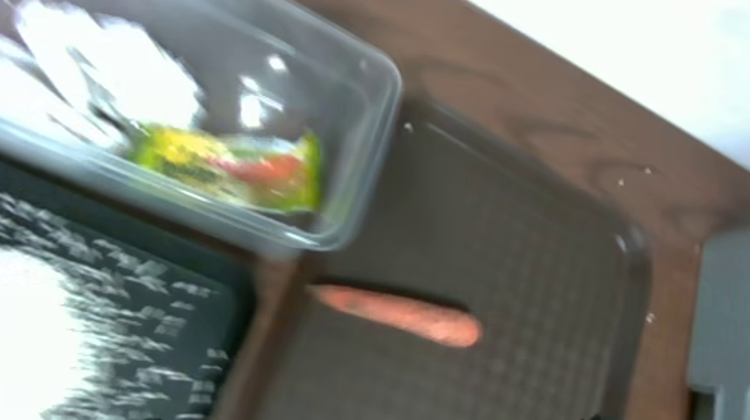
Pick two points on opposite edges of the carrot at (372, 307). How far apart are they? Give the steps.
Physical span: about 13.5 cm
Edge pixels: (313, 293), (480, 334)
Span in pixels = sqrt((480 - 313)^2 + (334 - 293)^2) = 172 px
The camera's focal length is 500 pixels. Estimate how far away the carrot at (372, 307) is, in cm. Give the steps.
Distance from the camera = focal length * physical span / span in pixels = 500 * 13.5 / 172 = 39.2 cm
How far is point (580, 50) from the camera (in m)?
0.484
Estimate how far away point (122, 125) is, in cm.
31.5
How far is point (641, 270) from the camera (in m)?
0.472
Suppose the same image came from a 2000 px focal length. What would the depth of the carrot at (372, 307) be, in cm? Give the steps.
Distance from the camera = focal length * physical span / span in pixels = 2000 * 13.5 / 172 = 157.0 cm
